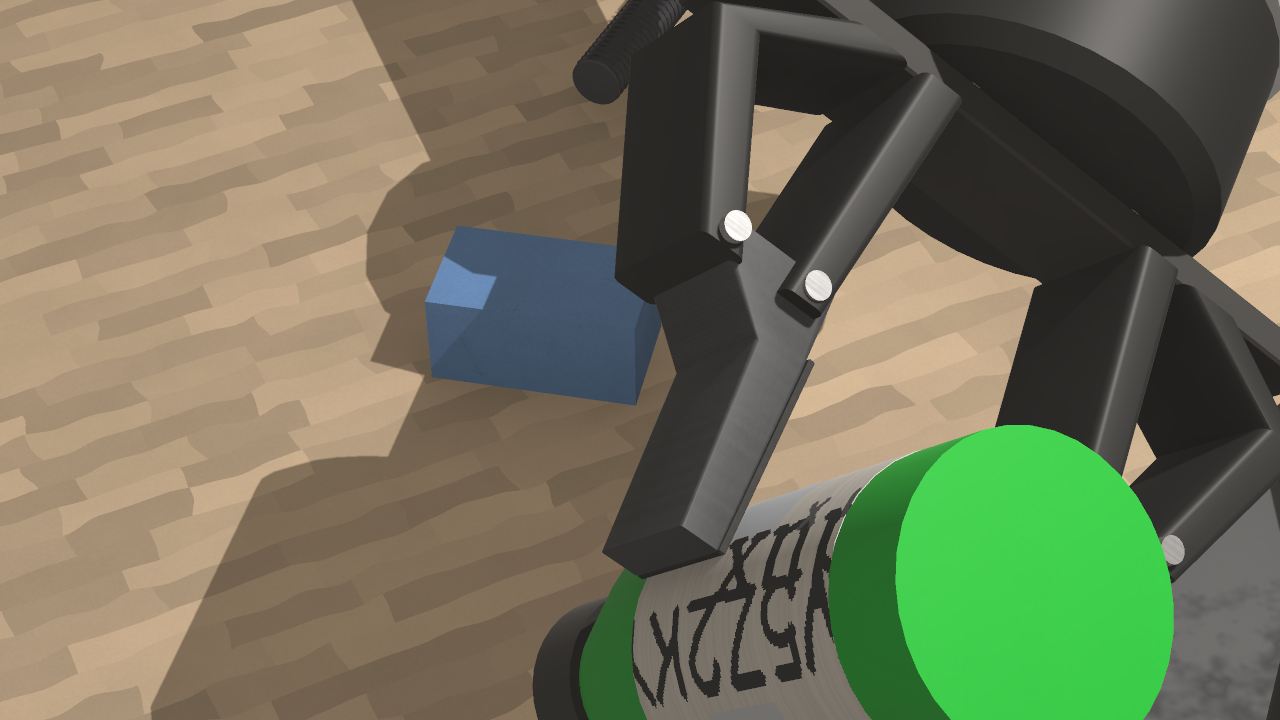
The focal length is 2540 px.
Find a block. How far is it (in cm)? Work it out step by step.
Pixel: (538, 317)
Edges: (532, 390), (553, 238)
Span in pixels = sqrt((553 - 532)**2 + (390 - 238)**2) = 153 px
True span ~ 4.0 cm
Distance from the camera = focal length * true span / span in pixels = 2540 * 4.0 / 153 = 66.4 cm
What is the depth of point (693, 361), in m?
0.37
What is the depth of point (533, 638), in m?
0.60
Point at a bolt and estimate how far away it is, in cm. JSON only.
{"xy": [619, 43], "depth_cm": 74.4}
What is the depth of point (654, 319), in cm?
67.1
